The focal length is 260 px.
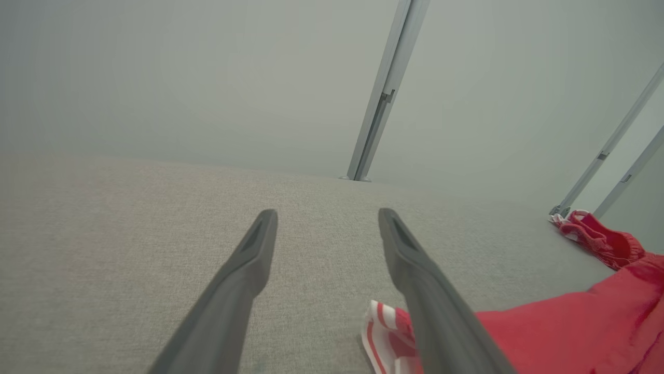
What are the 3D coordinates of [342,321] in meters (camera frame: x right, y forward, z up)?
(0.009, 0.192, -0.107)

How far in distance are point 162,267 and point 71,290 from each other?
56 mm

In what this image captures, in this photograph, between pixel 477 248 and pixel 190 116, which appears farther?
pixel 190 116

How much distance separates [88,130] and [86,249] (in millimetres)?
490

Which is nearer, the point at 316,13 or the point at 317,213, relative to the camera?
the point at 317,213

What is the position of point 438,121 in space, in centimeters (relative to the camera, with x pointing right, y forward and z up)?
(31.9, 75.3, 17.2)

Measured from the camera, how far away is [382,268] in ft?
0.820

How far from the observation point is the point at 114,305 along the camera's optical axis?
0.540ft

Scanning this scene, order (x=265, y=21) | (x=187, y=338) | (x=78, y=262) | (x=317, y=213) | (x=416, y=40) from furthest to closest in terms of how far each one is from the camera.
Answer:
(x=416, y=40)
(x=265, y=21)
(x=317, y=213)
(x=78, y=262)
(x=187, y=338)

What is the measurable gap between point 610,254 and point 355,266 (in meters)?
0.475

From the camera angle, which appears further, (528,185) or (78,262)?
(528,185)

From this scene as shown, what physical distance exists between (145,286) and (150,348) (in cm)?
4.7

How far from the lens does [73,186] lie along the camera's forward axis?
10.43 inches

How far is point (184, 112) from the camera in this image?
56.5cm

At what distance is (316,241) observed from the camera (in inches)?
10.36

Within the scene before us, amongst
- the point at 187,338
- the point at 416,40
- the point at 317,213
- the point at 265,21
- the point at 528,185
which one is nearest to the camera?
the point at 187,338

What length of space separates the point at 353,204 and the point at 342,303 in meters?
0.163

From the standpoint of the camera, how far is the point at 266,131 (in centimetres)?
63.7

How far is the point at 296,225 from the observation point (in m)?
0.280

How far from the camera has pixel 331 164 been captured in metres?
0.736

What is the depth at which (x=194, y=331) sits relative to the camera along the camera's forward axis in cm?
5.6

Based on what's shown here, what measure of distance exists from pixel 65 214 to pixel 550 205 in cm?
141.6

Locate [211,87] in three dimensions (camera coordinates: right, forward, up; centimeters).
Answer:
(-25.8, 55.6, 20.2)
